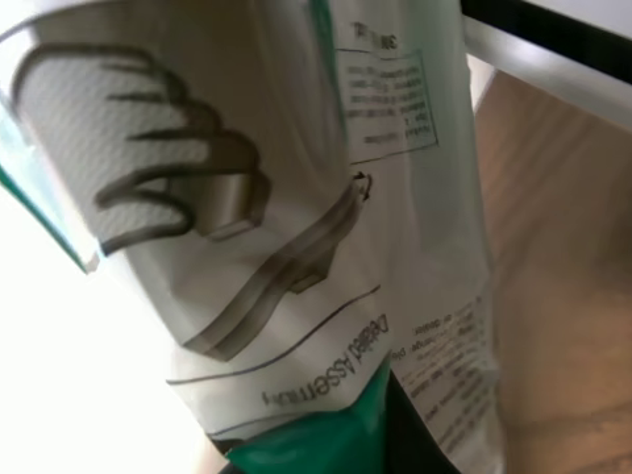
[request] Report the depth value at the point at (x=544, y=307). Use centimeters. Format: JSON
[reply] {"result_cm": 17.0}
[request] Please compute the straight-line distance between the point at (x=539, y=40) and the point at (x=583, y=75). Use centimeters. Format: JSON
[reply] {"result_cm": 1.2}
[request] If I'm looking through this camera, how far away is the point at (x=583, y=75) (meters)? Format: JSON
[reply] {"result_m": 0.078}
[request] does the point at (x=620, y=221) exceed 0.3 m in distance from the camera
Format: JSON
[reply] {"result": false}
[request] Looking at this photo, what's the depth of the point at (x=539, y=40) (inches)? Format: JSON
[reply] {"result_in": 3.2}
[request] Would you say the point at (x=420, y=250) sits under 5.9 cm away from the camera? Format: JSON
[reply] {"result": false}
